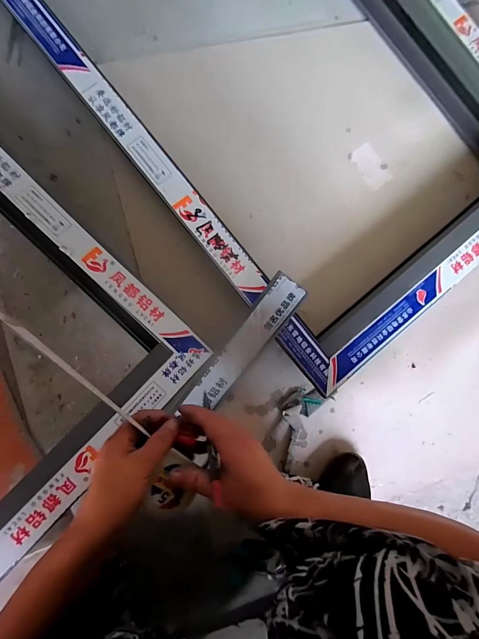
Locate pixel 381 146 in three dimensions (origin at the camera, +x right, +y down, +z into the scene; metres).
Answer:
(0.254, -0.308, 0.561)

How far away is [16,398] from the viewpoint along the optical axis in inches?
17.91

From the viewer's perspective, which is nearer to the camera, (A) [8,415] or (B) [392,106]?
(A) [8,415]

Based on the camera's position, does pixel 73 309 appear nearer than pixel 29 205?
No

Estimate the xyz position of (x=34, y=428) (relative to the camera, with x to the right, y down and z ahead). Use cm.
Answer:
(-31.5, 16.8, 45.3)

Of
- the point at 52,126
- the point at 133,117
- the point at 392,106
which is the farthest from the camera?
the point at 392,106

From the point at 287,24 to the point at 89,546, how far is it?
817 mm

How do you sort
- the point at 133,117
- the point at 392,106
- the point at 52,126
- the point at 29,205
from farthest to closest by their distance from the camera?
the point at 392,106
the point at 52,126
the point at 133,117
the point at 29,205

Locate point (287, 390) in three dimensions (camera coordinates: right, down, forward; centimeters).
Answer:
(7.9, 12.0, 50.1)

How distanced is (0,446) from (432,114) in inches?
36.09

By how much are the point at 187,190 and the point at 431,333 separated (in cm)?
47.6

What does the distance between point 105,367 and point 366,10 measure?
78.9 cm

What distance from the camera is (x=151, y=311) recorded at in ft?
1.360

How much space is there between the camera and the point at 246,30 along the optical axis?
0.564 metres

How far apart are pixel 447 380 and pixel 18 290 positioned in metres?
0.736

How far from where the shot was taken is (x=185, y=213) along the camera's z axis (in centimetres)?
42.9

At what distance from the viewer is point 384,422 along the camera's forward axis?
52.2 centimetres

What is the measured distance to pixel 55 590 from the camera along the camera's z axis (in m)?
0.230

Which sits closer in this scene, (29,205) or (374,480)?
(29,205)

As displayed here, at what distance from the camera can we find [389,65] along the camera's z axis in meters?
0.556

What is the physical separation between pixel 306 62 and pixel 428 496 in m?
0.790

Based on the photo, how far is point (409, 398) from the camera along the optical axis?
20.75 inches

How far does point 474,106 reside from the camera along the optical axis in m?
0.558
